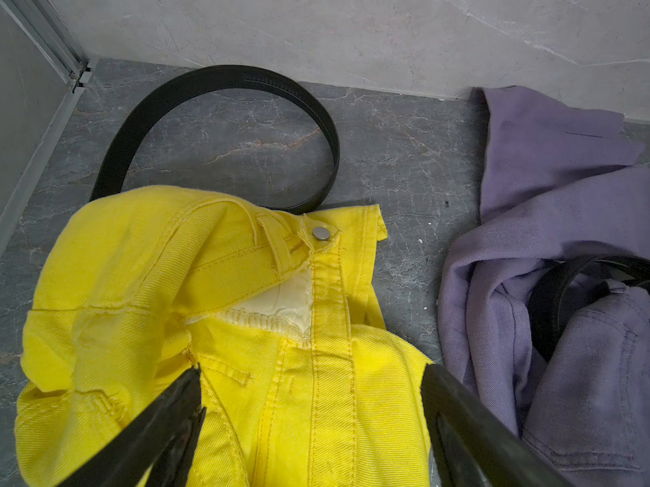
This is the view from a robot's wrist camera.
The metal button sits two hundred fifty millimetres from the camera.
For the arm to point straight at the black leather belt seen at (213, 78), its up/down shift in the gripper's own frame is ninety-six millimetres up.
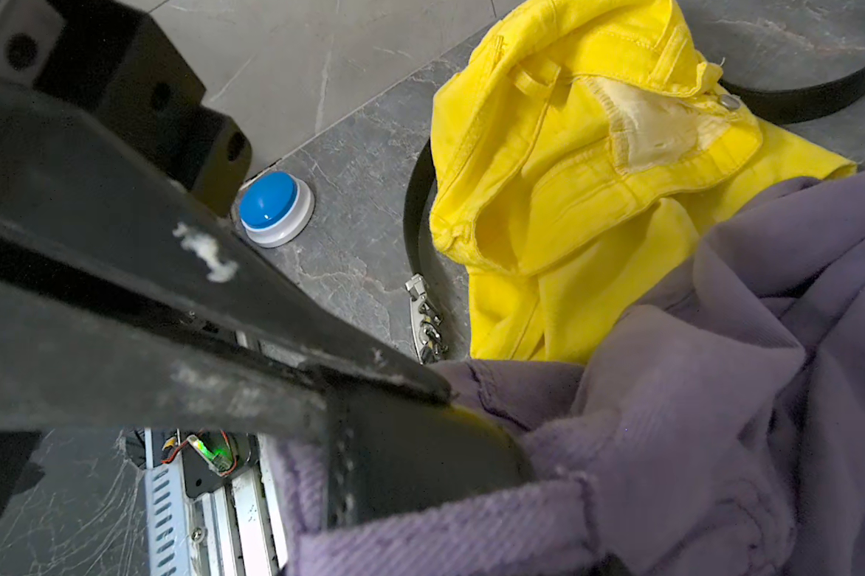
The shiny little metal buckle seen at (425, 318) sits four hundred thirty-nine millimetres from the camera.
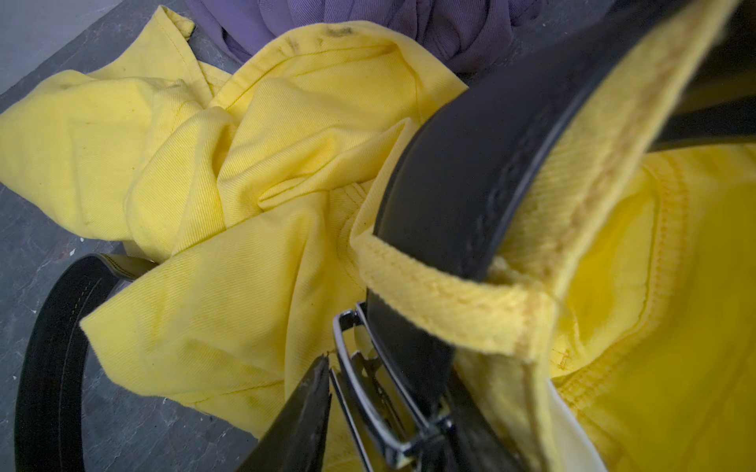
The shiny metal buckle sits sixty-five millimetres from the camera.
